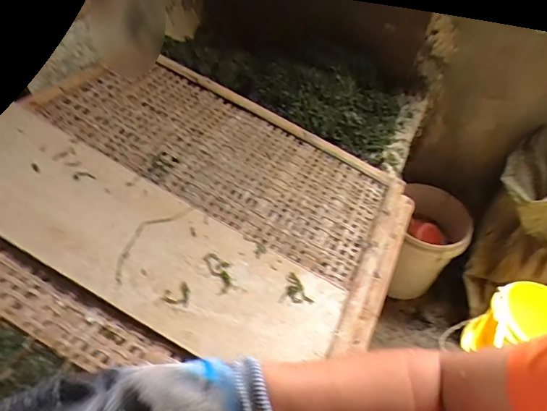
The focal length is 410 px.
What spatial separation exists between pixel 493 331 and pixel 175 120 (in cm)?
98.7

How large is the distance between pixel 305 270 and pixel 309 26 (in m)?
0.658

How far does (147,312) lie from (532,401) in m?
0.505

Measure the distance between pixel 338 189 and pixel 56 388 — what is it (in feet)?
2.259

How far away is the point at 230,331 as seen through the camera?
63.5cm

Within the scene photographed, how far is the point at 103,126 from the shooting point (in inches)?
33.33

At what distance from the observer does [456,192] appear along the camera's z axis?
5.011ft

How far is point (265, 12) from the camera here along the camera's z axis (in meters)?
1.150

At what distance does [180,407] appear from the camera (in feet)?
0.982

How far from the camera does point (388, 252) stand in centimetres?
86.7

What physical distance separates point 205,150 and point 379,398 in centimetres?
64.8

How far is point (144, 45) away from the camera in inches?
41.52

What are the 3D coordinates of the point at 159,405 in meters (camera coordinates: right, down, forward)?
(-0.079, 0.139, 0.289)

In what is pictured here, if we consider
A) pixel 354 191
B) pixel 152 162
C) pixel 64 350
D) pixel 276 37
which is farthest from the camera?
pixel 276 37

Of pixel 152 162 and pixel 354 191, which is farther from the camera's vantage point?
pixel 354 191

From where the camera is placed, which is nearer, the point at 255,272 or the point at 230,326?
the point at 230,326

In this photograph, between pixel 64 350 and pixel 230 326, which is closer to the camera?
pixel 64 350

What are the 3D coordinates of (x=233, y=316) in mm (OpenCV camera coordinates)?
(-63, 175, 652)

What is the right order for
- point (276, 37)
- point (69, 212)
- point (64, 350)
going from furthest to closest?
1. point (276, 37)
2. point (69, 212)
3. point (64, 350)

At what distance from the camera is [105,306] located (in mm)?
619

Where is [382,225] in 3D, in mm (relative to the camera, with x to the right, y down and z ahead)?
(234, 43, 891)

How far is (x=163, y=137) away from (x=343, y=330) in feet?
1.702

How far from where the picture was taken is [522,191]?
137.2 cm
